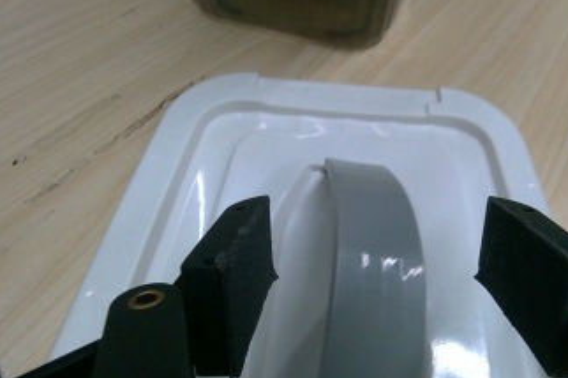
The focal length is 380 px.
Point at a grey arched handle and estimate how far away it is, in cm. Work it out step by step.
Pixel: (371, 269)
Edge pixels: (331, 284), (426, 289)
Apparent span = √((426 − 331)² + (289 − 284)²) = 95 px
Physical span ≈ 2.6 cm
Distance = focal length × physical span / apparent span = 380 × 2.6 / 95 = 10.4 cm
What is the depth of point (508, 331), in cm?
13.3
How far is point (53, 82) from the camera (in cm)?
19.9
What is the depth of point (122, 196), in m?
0.150
